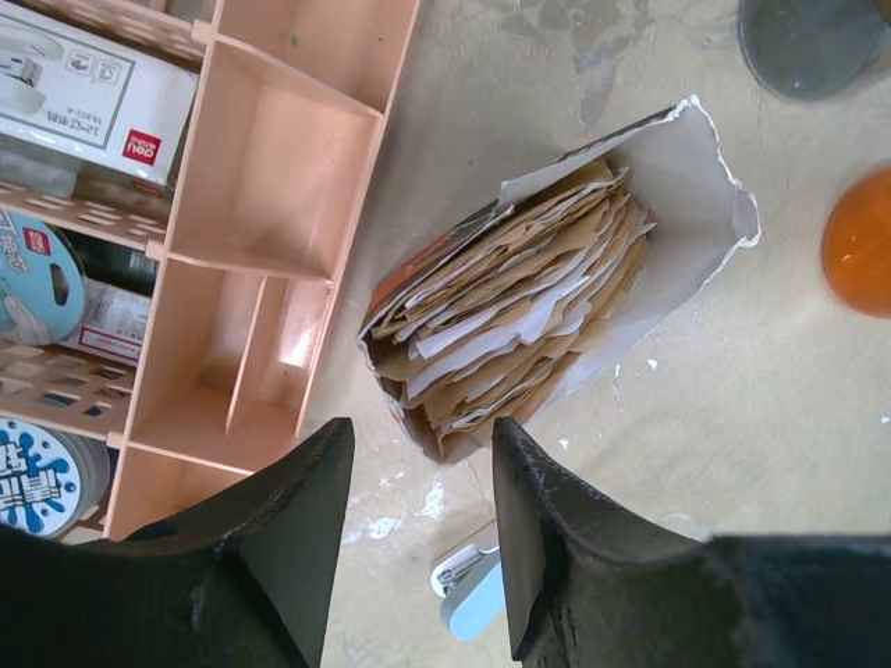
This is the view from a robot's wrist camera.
From the camera, how far is the peach desk organizer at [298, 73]? Round it.
about 21 centimetres
Does reaching the peach desk organizer mean moving the hand left or right?
left
